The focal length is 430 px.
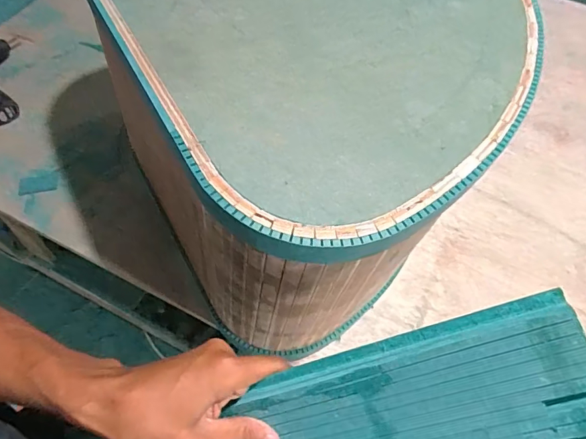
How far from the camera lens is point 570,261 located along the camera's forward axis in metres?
0.773

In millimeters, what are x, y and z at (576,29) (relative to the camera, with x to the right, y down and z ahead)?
(708, -482, 1099)

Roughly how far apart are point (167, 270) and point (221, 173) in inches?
15.63

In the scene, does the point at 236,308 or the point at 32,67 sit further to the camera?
the point at 32,67

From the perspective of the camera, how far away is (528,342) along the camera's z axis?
283mm

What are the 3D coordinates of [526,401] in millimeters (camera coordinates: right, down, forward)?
(142, 110, 289)

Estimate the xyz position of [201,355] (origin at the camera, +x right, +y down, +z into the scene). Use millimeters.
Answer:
(-65, 94, 311)

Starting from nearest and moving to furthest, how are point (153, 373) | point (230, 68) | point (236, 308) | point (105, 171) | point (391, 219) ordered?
1. point (153, 373)
2. point (391, 219)
3. point (230, 68)
4. point (236, 308)
5. point (105, 171)

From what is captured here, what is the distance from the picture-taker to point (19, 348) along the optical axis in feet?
1.078

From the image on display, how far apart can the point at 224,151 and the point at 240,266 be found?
0.116 meters

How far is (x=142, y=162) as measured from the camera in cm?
73.3

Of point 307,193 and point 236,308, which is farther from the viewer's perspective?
point 236,308

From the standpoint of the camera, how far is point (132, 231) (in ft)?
2.353

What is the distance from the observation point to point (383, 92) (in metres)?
0.408

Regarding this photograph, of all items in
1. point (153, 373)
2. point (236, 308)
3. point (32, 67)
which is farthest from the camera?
point (32, 67)

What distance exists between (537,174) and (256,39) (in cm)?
67.3

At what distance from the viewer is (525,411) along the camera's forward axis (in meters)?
0.290

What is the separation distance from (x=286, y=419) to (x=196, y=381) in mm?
73

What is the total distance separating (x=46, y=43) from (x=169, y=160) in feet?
1.609

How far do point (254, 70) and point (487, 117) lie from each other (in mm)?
223

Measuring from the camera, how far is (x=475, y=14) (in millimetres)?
490

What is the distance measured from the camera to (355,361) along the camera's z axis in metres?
0.314
